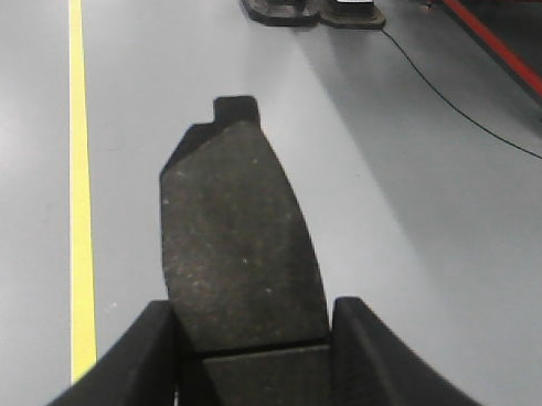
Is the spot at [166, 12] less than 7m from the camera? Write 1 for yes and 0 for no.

1

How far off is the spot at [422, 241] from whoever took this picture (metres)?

Close to 1.761m.

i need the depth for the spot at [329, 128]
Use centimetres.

I'd say 213.3cm.

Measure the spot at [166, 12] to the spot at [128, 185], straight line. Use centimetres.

~125.7cm

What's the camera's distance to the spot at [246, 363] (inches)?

Depth: 5.0in.

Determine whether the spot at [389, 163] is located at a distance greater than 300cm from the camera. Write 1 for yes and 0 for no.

0

